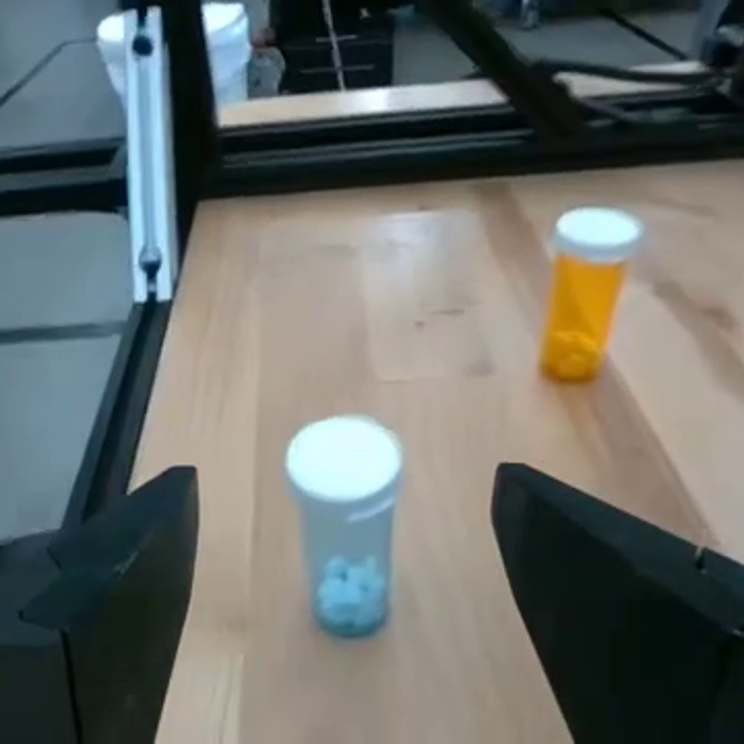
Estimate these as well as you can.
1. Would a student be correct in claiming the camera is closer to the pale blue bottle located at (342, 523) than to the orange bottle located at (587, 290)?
yes
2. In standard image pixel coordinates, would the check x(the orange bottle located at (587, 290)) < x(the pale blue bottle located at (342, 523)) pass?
no
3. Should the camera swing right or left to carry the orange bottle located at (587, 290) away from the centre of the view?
left
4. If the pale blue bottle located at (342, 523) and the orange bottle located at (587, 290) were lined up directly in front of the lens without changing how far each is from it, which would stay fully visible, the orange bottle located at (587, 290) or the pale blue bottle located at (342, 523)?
the pale blue bottle
